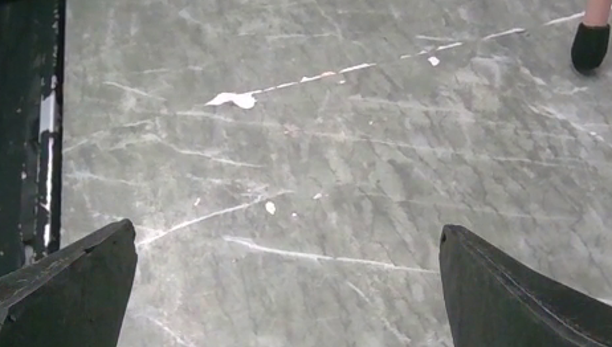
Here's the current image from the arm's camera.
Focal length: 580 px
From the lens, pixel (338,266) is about 0.32 m away.
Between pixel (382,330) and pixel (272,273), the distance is 0.07 m.
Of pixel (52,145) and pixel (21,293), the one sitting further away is pixel (52,145).
